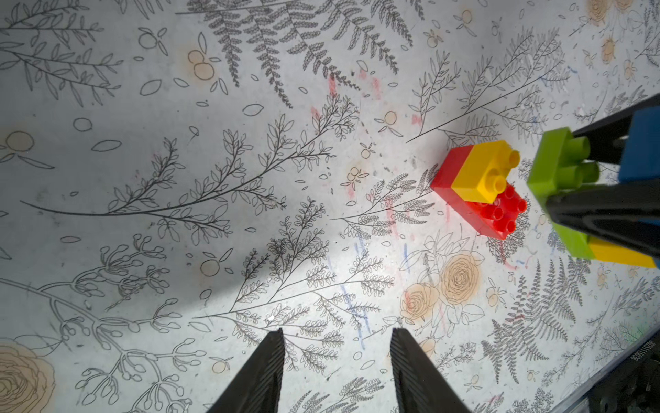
Input: Left or right of the gripper: the red studded plastic brick at <497, 214>? Answer in a sentence.
Output: For the red studded plastic brick at <497, 214>, it's right.
Input: Along the line the hand is pointing, how far ahead of the fingertips does the small yellow plastic brick at <478, 176> lie? Tell me briefly.
Output: About 6.4 cm.
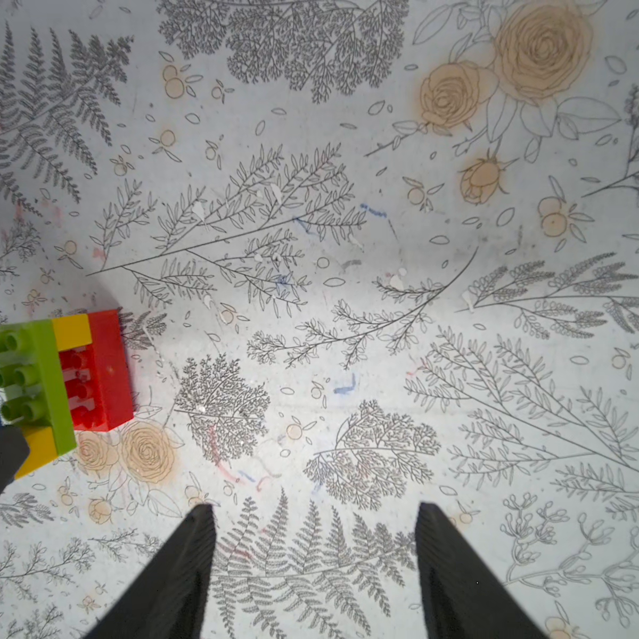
Input: Left or right of the gripper: the yellow bricks at <71, 329>? Answer in a sentence.
Output: For the yellow bricks at <71, 329>, it's left.
Input: Along the line the hand is pointing, how far ahead of the fingertips does the yellow bricks at <71, 329> lie? Tell me briefly.
Output: About 10.1 cm.
